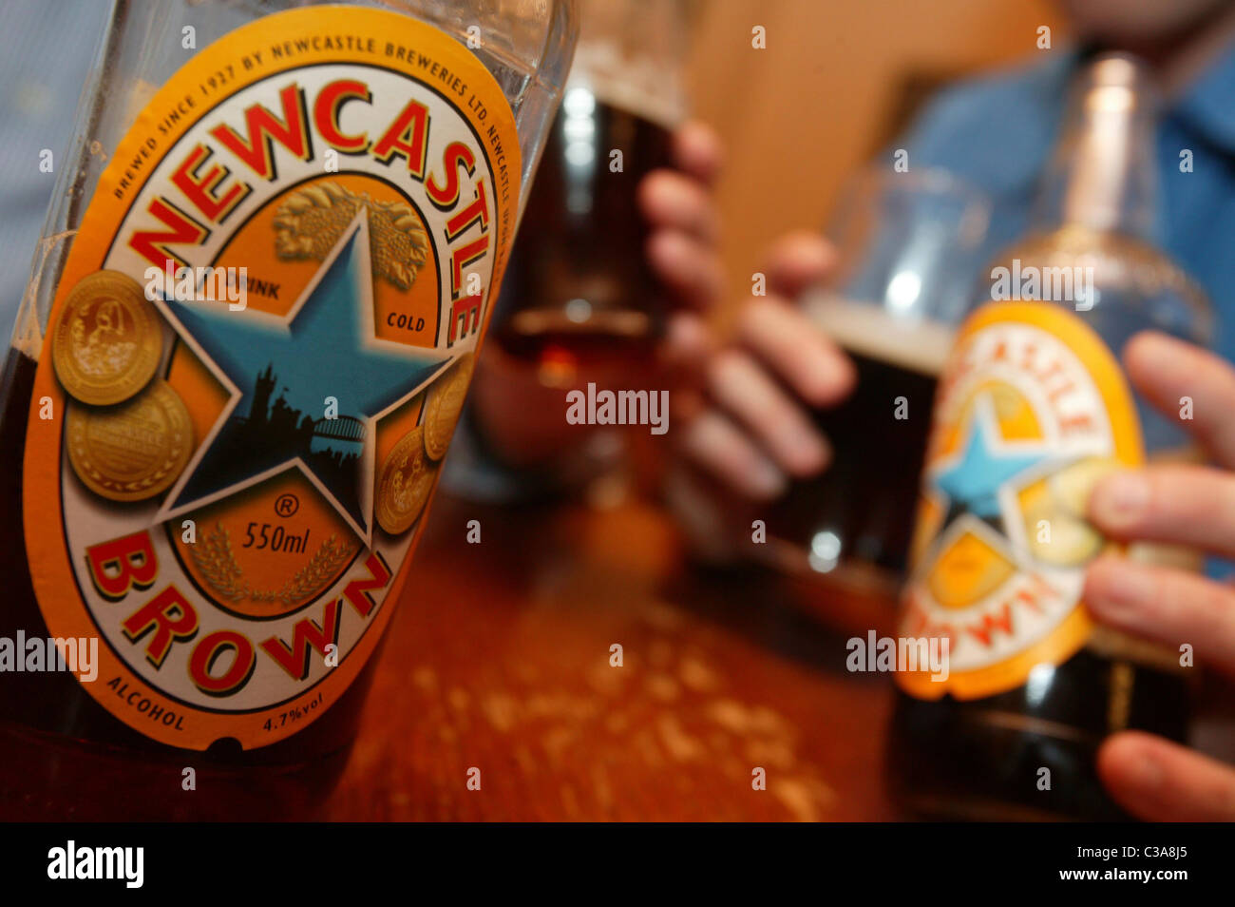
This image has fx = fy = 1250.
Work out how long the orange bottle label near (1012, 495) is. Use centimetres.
Approximately 9.3cm
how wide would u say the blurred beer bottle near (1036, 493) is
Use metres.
Approximately 0.060m
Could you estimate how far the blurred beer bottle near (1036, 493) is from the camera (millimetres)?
Approximately 290mm
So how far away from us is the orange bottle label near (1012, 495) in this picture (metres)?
Approximately 0.292m
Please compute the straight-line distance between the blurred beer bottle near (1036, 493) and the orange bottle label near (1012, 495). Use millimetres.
Approximately 5mm
